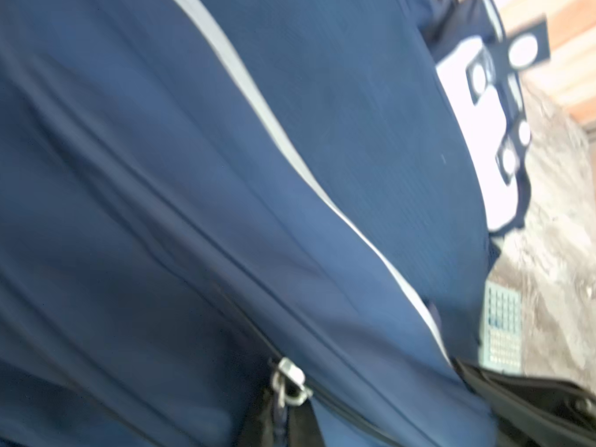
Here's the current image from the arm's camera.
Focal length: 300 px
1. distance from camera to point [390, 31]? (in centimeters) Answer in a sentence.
The distance from the camera to point [390, 31] is 15.2 cm.
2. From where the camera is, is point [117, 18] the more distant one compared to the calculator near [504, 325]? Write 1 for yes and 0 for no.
0
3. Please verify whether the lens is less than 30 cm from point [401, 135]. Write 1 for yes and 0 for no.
1
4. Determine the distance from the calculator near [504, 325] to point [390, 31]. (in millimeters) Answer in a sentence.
Point [390, 31] lies at a distance from the calculator near [504, 325] of about 390 mm.
